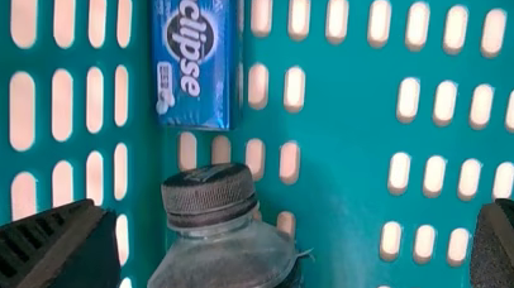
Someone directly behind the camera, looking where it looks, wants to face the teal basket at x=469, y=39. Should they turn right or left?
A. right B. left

A

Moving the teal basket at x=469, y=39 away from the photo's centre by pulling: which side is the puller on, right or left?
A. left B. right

B

